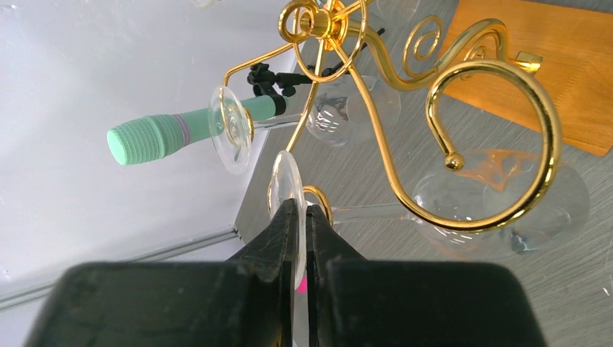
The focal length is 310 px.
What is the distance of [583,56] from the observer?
0.30m

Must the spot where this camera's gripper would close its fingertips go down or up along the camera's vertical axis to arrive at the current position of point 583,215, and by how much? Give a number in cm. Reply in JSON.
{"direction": "down", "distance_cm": 2.8}

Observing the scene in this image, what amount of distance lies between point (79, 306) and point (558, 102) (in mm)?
418

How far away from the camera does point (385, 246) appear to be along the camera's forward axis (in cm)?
57.2

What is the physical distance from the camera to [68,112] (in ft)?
1.75

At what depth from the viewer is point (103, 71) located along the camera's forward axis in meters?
0.52

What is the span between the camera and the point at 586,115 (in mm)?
309

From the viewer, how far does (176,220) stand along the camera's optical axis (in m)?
0.93

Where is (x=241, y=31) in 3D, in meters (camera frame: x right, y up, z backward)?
(-0.128, 0.271, -0.591)

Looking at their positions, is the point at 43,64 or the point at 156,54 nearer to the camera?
the point at 43,64

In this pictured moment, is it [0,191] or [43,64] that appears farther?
[0,191]

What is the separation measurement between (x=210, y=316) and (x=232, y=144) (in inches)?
8.96

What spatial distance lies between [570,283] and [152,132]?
19.21 inches

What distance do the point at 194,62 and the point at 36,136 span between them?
0.977 ft

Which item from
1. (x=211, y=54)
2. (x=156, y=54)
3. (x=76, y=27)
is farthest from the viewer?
(x=211, y=54)

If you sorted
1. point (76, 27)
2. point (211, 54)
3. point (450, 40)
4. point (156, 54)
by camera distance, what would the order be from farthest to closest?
1. point (211, 54)
2. point (156, 54)
3. point (76, 27)
4. point (450, 40)

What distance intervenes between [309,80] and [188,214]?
621 millimetres

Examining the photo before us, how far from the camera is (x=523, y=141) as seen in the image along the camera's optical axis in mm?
371

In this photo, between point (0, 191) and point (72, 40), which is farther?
point (0, 191)

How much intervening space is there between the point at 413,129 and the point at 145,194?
25.57 inches

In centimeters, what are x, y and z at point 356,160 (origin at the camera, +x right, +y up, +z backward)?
(9.1, 2.6, -59.5)

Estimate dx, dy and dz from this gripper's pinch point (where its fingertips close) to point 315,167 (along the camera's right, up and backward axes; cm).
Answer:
(1.9, 3.2, -54.3)

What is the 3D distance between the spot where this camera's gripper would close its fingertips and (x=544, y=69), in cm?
33.6

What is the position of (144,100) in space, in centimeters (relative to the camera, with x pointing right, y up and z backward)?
(-31.2, 14.0, -59.3)

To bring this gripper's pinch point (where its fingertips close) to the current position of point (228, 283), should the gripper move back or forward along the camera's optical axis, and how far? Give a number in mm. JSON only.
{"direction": "back", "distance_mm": 116}

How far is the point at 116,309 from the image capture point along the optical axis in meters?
0.03

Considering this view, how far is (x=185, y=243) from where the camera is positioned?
3.418ft
